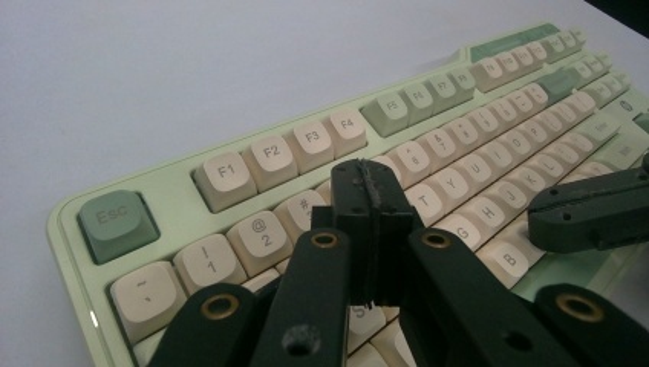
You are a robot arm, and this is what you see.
point 115,185 depth from viewpoint (centimetres) ... 11
point 245,110 camera distance (centimetres) ... 19
depth at point 515,98 (centimetres) ... 19
